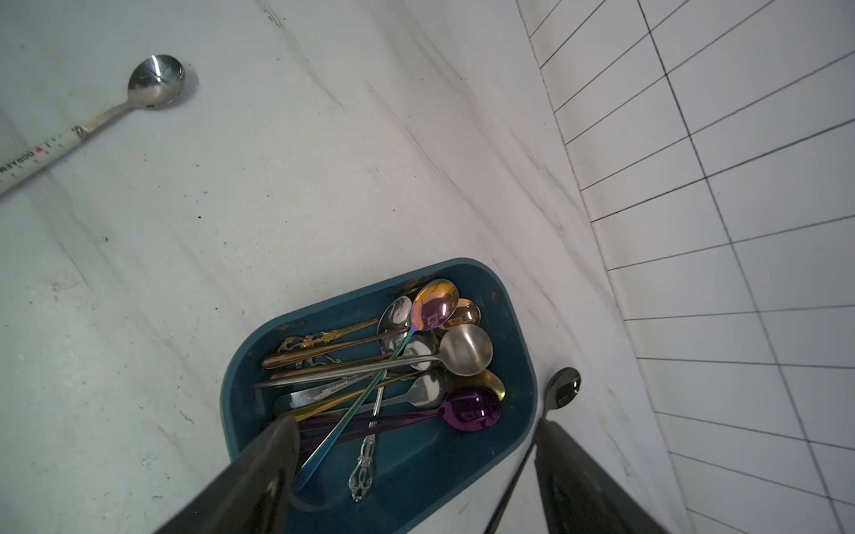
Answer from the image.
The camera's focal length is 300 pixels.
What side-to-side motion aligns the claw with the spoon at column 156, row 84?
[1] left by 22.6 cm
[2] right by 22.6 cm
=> [1] left by 22.6 cm
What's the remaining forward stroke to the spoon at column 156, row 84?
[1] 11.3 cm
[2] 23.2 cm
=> [2] 23.2 cm
